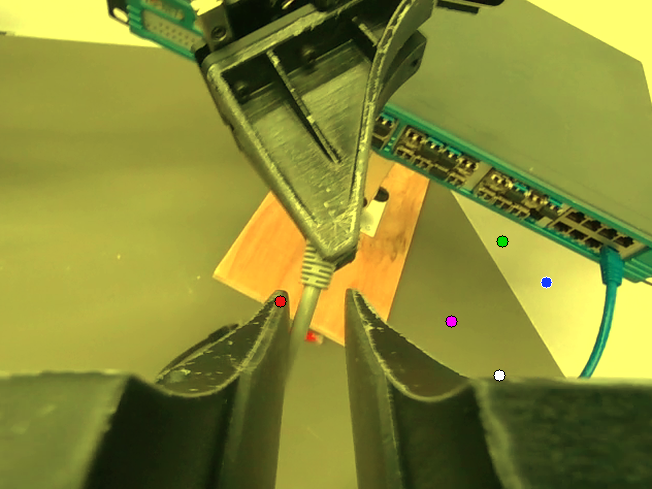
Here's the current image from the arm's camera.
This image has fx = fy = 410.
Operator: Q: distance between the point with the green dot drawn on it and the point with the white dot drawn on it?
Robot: Just about 0.228 m.
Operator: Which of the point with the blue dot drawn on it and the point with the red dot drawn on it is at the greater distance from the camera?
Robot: It would be the point with the blue dot drawn on it.
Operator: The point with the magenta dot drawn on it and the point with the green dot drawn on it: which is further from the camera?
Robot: That would be the point with the green dot drawn on it.
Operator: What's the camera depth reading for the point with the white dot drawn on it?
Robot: Its depth is about 0.553 m.
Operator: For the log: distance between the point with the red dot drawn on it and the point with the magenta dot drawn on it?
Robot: Close to 0.496 m.
